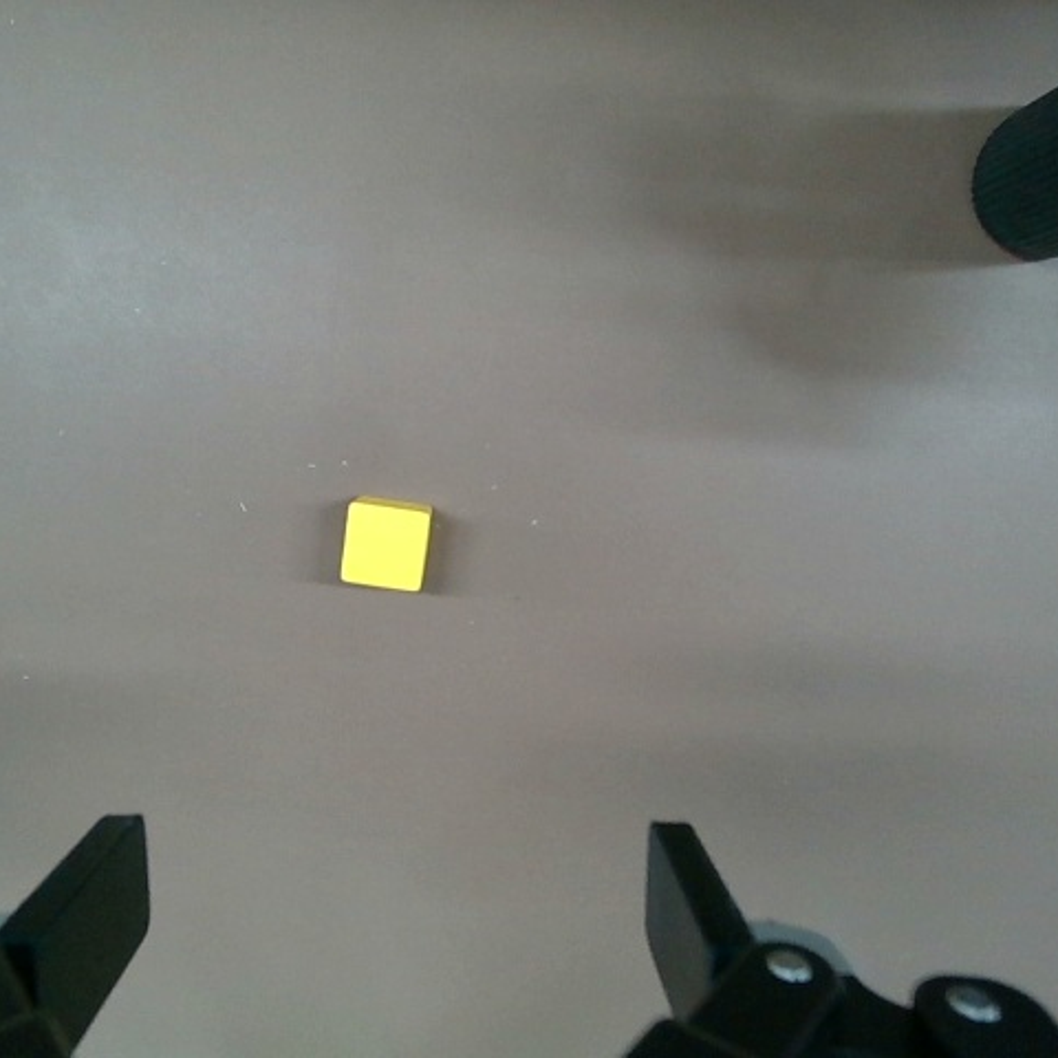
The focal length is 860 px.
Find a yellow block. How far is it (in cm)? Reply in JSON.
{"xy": [391, 530], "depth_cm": 51.7}
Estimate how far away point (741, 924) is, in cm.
11.6
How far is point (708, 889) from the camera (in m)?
0.123
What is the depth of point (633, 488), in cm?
56.1
